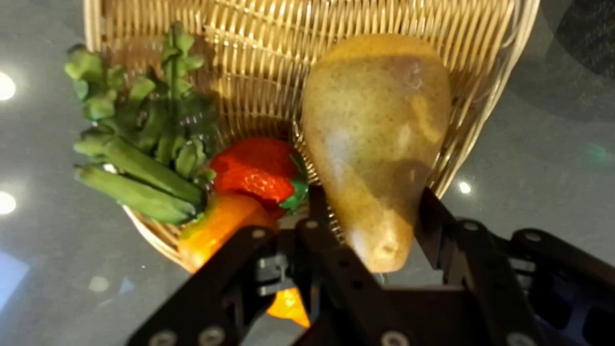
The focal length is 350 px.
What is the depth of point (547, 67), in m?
0.21
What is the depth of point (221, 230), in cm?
13.7
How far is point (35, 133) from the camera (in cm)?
18.7
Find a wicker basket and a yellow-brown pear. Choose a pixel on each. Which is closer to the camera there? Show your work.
Wicker basket: at (250, 52), depth ≈ 17.6 cm
Yellow-brown pear: at (380, 111), depth ≈ 13.0 cm
Comparison: 13.0 < 17.6
Answer: yellow-brown pear
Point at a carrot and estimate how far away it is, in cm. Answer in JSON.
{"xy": [225, 223], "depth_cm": 13.8}
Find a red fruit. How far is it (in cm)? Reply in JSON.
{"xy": [257, 168], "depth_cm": 16.3}
